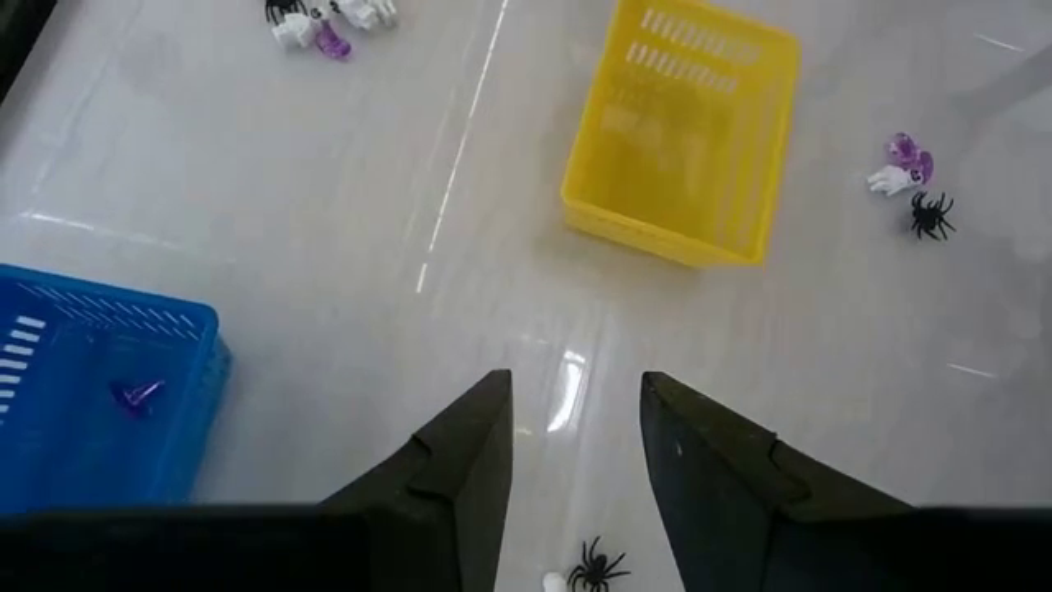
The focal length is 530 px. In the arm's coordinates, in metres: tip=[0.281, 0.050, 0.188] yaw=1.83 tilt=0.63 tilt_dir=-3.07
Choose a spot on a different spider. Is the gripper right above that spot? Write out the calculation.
Different spider: pixel (595, 569)
Where the gripper would land: (505, 430)
Gap right in the picture: about 0.048 m
Gap up in the picture: about -0.072 m
Picture right, in the arm's axes = (cos(yaw), sin(yaw)) = (cos(1.83), sin(1.83)) = (-0.256, 0.967)
Picture up, in the arm's axes = (-sin(yaw), cos(yaw)) = (-0.967, -0.256)
Move = gap right * picture right + gap up * picture up = 0.048 * (-0.256, 0.967) + (-0.072) * (-0.967, -0.256) = (0.057, 0.065) m
New position = tip + move = (0.281, 0.050) + (0.057, 0.065) = (0.338, 0.115) m
Distance to move = sqrt(0.057^2 + 0.065^2) = 0.086 m
Lined up (within 0.02 m)? 0.086 >= 0.02, so no
